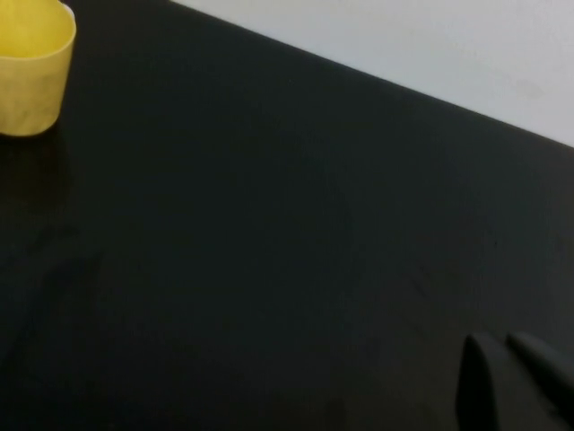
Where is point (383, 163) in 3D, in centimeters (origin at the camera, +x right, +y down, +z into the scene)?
(10.8, -6.0, 56.4)

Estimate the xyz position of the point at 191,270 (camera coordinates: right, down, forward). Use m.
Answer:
(-0.068, 0.038, 0.418)

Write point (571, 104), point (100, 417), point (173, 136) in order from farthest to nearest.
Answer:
point (571, 104)
point (173, 136)
point (100, 417)

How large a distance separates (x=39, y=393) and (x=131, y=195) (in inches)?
6.47

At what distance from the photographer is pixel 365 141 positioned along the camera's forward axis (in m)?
0.574

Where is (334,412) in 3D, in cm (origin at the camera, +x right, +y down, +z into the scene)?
(4.0, 13.9, 39.7)

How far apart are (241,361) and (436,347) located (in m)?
0.174

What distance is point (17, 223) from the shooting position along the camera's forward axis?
15.37 inches

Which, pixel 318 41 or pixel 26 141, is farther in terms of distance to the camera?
pixel 318 41

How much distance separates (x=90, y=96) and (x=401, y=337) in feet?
1.106

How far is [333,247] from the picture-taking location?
48.0 centimetres

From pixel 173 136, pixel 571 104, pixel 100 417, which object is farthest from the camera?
pixel 571 104

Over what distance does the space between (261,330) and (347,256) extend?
0.114 m

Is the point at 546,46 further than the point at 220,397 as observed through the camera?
Yes

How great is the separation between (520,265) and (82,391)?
1.400 feet

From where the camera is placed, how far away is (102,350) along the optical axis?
0.362 metres

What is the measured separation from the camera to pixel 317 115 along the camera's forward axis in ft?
1.872

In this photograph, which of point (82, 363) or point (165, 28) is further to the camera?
point (165, 28)

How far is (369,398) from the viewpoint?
0.413 m

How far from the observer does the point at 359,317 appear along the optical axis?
1.474 feet

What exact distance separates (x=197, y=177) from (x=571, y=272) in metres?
0.402

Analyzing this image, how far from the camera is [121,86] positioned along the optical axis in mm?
494

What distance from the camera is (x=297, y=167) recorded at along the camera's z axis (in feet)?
1.700
